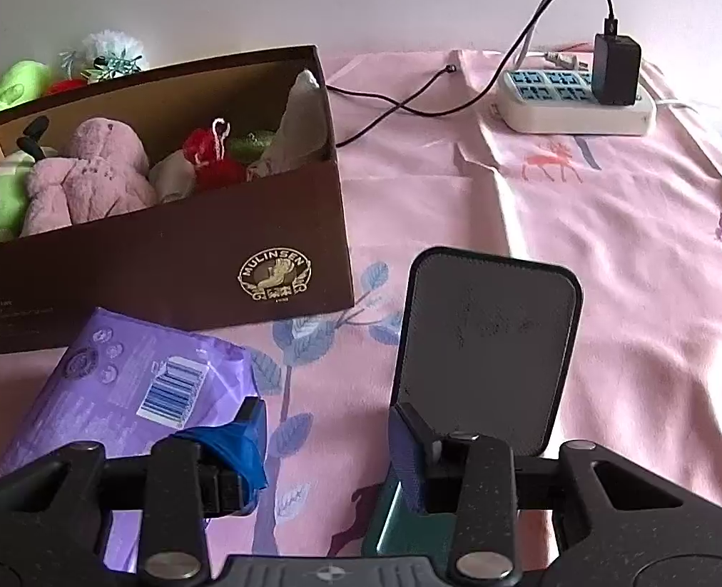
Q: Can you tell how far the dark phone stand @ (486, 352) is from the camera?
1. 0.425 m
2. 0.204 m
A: 2.
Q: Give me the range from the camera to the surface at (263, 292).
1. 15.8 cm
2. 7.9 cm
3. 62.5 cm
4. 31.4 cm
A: 4.
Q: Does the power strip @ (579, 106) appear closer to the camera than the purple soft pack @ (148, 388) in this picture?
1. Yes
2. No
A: 2.
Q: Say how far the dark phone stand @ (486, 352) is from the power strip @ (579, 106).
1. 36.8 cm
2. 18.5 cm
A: 1.
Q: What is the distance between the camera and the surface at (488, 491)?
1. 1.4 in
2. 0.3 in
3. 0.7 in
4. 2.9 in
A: 4.
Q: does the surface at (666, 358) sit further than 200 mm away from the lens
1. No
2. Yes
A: 2.
